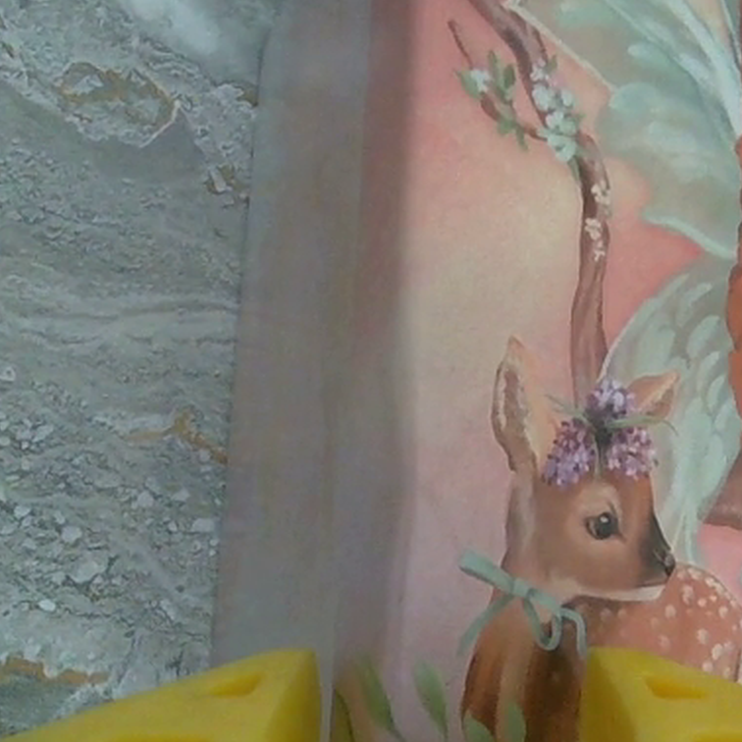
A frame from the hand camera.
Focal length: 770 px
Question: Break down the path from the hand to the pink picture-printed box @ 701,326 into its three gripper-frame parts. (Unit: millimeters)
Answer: 35 mm to the right / 34 mm up / 34 mm forward.

